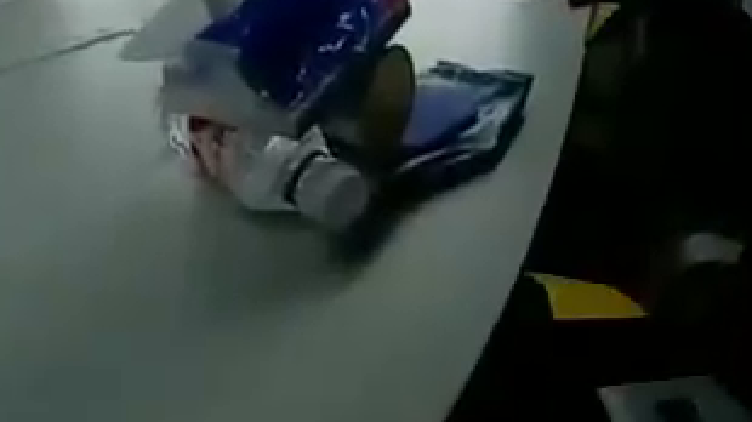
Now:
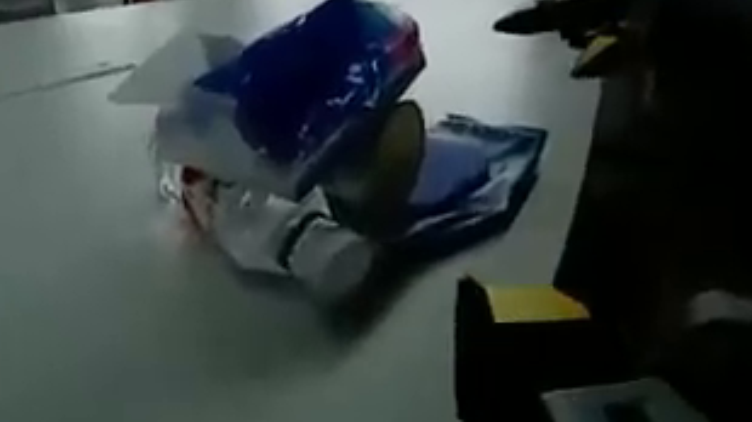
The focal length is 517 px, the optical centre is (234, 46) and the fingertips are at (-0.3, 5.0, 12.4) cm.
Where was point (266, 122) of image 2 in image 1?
[267, 67]
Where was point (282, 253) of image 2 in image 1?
[287, 190]
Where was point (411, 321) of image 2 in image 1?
[408, 253]
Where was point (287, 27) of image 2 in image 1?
out of view
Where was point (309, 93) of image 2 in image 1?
[304, 40]
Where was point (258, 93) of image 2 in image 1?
[257, 42]
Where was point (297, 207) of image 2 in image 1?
[298, 146]
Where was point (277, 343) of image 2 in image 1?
[286, 274]
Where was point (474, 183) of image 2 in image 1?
[463, 123]
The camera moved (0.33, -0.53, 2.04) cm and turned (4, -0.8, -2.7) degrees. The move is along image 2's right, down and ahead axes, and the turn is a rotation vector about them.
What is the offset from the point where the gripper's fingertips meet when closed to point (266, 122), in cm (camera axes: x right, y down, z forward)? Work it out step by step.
Match in image 1: (267, 67)
Lens distortion: small
Without the rotation = (267, 67) rotated by (-4, 0.8, 2.7) degrees = (273, 105)
Parallax in y = 105 − 122 = -17 px
Pixels from centre = 105 − 46 = 59 px
Depth = (focal length × move down − pixels from centre × move ahead) / parallax = (517 × (-0.53) − 59 × 2.04) / (-17) = (-274.01 − 120.36) / (-17) = -394.37 / (-17) = 23.2 cm
Right of the camera = (x − centre x) × depth / focal length = (266 − 234) × 23.2 / 517 = 1.4 cm
Down from the camera = (y − centre y) × depth / focal length = (122 − 46) × 23.2 / 517 = 3.4 cm
Offset = (right, down, depth) − fingertips = (1.4, 3.4, 23.2) − (-0.3, 5.0, 12.4) = (1.7, -1.6, 10.8) cm
Between the fingers? no
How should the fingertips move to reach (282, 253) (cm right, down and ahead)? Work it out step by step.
Match in image 1: (287, 190)
Lens distortion: too large to triangulate
Depth by eye ≈ 23.5 cm
Right of the camera ≈ 2.3 cm
Down from the camera ≈ 10.0 cm
Offset = (right, down, depth) − fingertips = (2.3, 10.0, 23.5) − (-0.3, 5.0, 12.4) = (2.6, 5.0, 11.1) cm
Between the fingers? no
